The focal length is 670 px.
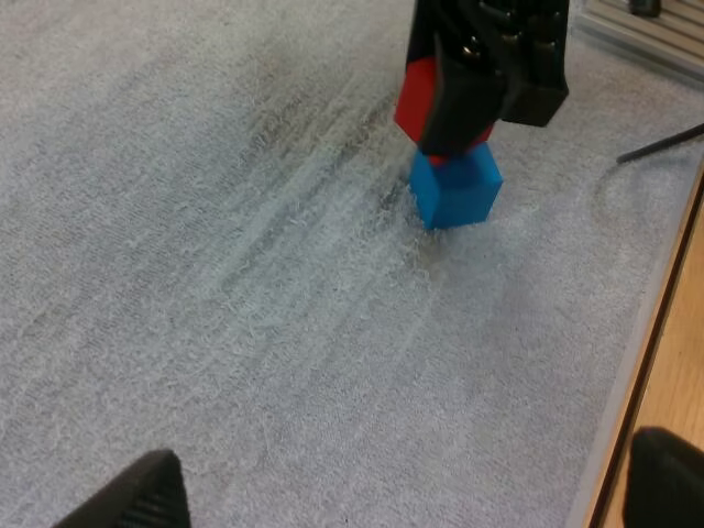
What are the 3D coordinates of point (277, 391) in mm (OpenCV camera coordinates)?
(-45, 58, 339)

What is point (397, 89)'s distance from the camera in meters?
0.46

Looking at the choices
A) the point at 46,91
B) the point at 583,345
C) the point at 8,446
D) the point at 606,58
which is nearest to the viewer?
the point at 8,446

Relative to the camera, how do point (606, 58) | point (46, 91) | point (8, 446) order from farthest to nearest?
point (606, 58), point (46, 91), point (8, 446)

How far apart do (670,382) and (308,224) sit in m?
0.22

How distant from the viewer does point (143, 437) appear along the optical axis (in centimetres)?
32.1

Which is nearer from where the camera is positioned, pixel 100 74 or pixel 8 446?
pixel 8 446

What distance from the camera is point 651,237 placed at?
1.341 ft

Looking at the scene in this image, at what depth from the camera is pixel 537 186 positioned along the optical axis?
42.3 centimetres

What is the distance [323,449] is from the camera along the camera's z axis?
1.064ft

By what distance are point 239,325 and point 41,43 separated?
0.26 m

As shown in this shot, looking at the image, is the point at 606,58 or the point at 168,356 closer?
the point at 168,356

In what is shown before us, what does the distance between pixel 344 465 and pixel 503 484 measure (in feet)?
0.25

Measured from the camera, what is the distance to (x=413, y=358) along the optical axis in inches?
13.93

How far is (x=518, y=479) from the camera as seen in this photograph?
325 mm

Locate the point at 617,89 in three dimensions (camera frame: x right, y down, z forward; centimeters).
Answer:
(17.6, -13.1, 47.3)

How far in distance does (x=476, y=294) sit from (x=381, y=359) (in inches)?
2.71

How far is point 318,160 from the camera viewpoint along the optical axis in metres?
0.42

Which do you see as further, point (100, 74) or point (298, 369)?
point (100, 74)

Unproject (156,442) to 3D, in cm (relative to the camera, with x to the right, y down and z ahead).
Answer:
(-9.9, 7.9, 32.0)

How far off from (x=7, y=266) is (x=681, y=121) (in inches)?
17.05

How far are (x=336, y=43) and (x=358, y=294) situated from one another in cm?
20.8

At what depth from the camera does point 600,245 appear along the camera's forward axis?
0.40m
